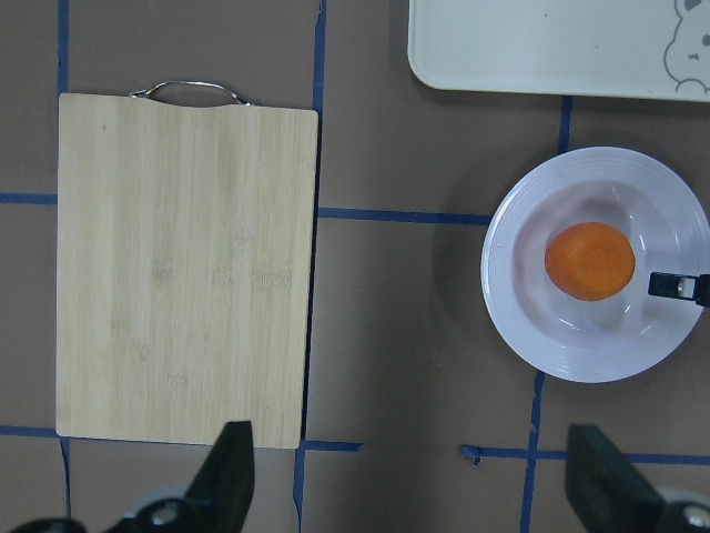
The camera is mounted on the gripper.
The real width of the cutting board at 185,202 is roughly 9.6 inches.
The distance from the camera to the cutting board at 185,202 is 19.3 inches.
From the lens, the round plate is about 20.1 inches away.
